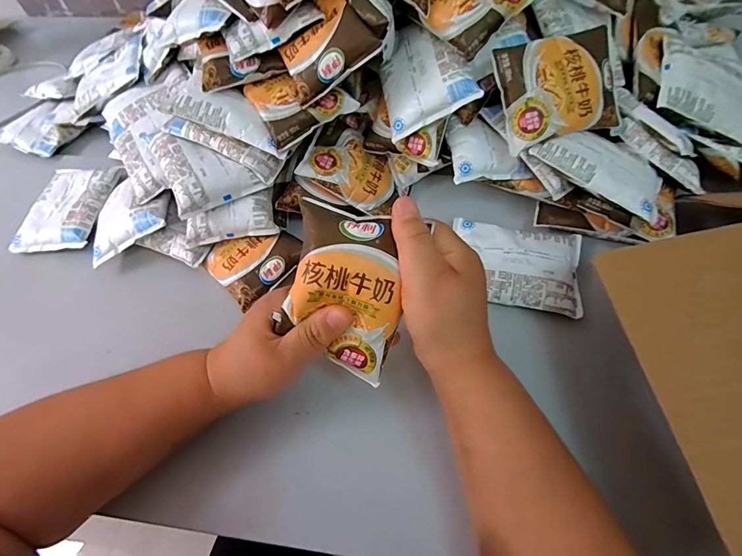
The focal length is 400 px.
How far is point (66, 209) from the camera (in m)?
0.470
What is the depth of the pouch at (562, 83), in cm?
38.6
